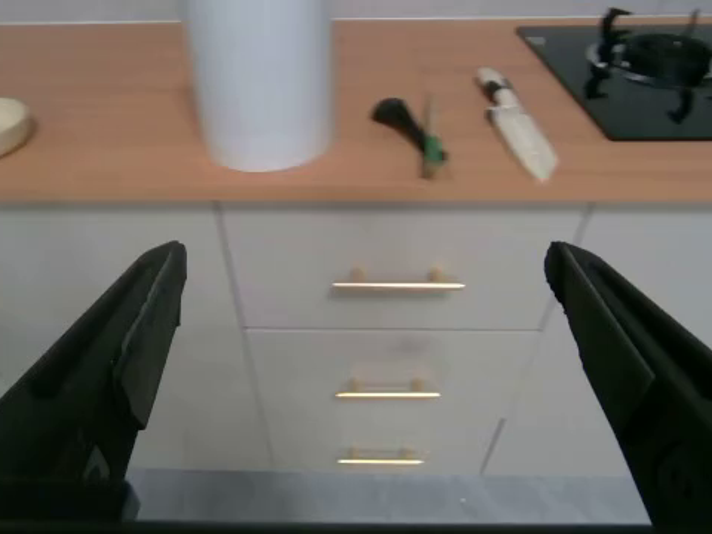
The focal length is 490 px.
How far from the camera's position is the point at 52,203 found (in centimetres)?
43.5

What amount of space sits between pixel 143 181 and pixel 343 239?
187mm

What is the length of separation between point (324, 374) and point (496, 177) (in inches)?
13.07

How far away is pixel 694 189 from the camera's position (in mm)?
428

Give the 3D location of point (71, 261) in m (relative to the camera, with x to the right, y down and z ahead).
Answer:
(-0.297, -0.005, 0.489)

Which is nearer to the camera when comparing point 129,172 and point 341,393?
point 129,172

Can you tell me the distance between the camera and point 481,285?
0.514 m

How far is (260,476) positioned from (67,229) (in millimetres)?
622

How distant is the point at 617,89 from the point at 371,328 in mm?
391

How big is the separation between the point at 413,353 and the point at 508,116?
0.289 meters

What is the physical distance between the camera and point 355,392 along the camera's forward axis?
0.644m

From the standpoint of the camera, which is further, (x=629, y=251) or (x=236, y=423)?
(x=236, y=423)

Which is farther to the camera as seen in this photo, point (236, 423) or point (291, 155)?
point (236, 423)

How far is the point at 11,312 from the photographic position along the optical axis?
54.9cm

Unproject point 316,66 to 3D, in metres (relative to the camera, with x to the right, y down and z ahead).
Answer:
(-0.033, -0.168, 0.401)

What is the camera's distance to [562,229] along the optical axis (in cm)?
46.2

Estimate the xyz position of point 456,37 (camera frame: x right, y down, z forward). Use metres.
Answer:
(0.144, -0.332, 0.704)

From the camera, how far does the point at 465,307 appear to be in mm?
538

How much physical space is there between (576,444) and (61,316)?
749mm

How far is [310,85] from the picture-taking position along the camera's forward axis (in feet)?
1.321

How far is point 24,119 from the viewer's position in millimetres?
462
